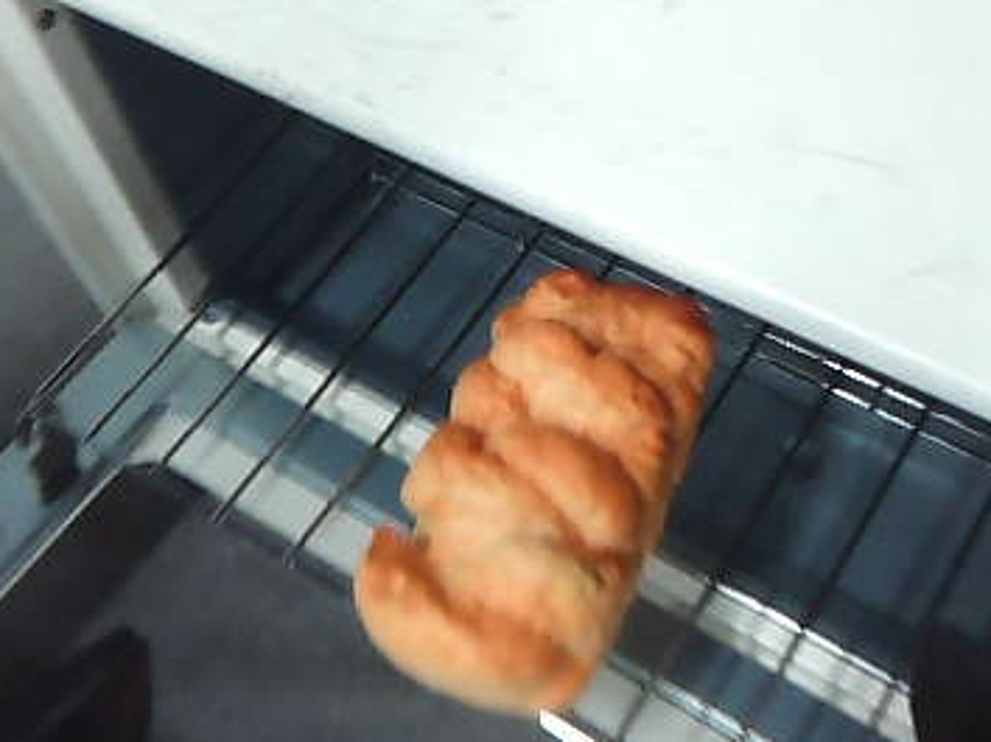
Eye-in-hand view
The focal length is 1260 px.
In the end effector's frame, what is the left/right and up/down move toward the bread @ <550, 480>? 0.4 cm to the right, 4.3 cm down
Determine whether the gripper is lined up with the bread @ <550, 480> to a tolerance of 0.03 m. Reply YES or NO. NO
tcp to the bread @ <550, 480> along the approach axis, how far 12.6 cm
